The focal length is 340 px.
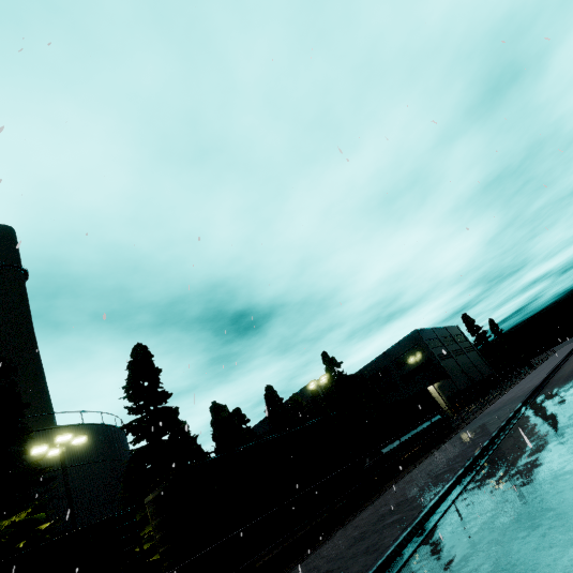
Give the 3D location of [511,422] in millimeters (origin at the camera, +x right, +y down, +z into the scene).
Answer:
(12726, 7822, 18759)

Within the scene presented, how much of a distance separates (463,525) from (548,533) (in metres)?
2.98

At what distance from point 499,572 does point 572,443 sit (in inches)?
262

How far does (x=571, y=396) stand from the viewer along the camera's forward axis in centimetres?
1708

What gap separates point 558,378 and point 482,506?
2535 centimetres

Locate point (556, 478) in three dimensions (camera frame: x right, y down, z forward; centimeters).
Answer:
(661, 475, 802)

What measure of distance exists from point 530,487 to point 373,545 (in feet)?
15.1

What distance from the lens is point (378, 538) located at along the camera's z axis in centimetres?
999

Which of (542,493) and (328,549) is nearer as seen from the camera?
(542,493)

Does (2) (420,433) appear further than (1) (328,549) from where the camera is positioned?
Yes

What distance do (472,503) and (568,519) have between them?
4.06m

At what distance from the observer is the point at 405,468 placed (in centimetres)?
2195

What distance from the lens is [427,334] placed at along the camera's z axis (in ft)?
212

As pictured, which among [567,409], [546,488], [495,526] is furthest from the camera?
[567,409]

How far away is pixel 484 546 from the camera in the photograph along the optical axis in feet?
21.6

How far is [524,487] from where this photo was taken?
335 inches

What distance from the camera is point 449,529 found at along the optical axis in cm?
847

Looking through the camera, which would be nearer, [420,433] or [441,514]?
[441,514]

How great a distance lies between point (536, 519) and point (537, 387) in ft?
85.2

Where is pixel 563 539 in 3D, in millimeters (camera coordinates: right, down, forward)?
(4631, 4253, 5393)

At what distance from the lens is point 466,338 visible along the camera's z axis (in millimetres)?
77797

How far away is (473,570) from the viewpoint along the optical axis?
5.93 meters

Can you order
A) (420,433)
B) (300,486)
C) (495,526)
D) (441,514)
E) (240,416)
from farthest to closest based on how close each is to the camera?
(240,416) → (420,433) → (300,486) → (441,514) → (495,526)
